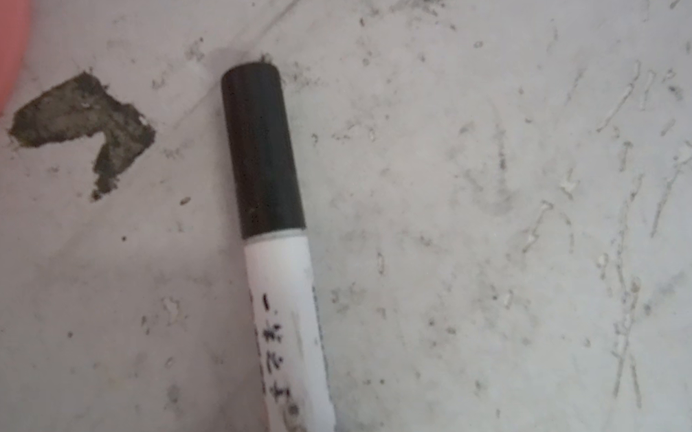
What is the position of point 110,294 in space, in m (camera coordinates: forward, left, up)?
(0.096, 0.053, -0.016)

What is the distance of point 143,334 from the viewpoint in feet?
0.32

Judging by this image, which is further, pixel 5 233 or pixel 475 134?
pixel 475 134

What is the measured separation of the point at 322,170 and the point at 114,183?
0.158 feet

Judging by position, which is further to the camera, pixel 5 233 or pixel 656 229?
pixel 656 229

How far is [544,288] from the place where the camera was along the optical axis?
4.51 inches

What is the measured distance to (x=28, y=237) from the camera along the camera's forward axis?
9.4 centimetres

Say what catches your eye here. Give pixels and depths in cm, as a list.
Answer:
- black cap [264,152]: 9.6 cm

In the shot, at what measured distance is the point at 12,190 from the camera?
3.73 inches

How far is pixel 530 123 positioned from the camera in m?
0.12

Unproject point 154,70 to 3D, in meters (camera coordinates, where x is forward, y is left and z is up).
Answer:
(0.104, 0.046, 0.032)

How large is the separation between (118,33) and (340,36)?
0.174 ft

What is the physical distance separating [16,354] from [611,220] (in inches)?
5.44

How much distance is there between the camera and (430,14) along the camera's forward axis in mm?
119

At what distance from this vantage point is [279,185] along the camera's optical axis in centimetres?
9.5

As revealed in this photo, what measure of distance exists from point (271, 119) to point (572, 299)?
7.8 centimetres

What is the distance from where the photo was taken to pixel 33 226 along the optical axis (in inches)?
3.73
